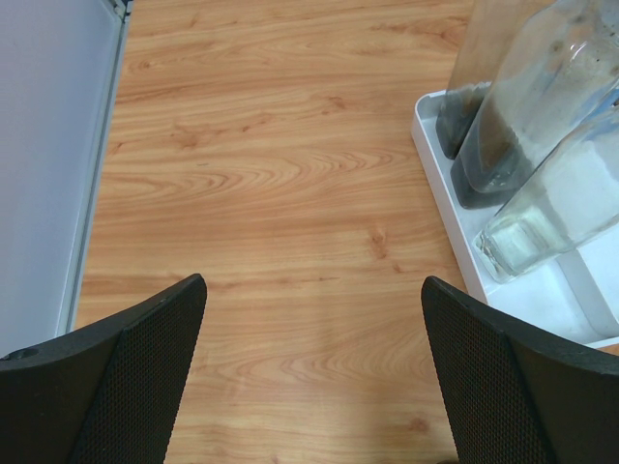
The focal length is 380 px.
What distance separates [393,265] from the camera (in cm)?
37.6

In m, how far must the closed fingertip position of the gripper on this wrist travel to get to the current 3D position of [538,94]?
0.195

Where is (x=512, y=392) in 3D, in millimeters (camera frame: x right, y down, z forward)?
(43, 35, 82)

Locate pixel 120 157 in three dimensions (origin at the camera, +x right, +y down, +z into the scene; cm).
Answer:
(-23.8, -9.5, 45.5)

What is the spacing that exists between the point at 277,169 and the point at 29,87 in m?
0.297

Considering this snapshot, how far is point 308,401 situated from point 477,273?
0.190 m

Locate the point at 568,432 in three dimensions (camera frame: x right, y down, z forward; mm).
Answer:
(44, 34, 65)

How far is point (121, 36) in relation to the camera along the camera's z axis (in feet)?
1.892

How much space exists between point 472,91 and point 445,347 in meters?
0.261

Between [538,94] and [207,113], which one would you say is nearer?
[538,94]

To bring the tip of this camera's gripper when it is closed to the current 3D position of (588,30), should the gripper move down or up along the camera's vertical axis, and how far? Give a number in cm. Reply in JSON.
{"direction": "up", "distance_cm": 12.8}

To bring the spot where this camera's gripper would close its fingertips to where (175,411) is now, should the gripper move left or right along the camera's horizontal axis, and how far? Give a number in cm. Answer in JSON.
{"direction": "left", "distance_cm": 4.4}

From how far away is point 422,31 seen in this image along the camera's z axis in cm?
46.7

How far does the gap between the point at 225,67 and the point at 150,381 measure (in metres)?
0.465

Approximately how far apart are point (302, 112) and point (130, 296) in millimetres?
281

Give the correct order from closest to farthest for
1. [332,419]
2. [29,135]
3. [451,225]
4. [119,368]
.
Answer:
[119,368] < [332,419] < [451,225] < [29,135]

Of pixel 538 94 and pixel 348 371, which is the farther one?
pixel 348 371

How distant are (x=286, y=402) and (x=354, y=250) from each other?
0.158m

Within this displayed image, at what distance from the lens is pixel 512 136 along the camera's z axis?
0.895ft

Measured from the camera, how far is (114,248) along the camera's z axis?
41.6 centimetres

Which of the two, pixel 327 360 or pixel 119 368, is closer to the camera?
pixel 119 368

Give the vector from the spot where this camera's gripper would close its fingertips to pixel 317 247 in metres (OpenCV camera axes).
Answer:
(0.003, -0.007, 0.242)

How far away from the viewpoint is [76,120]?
0.497 meters

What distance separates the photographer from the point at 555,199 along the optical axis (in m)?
0.226

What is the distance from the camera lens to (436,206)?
0.391 metres

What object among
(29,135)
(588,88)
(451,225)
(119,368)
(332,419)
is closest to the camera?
(119,368)

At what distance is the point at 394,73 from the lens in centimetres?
45.1
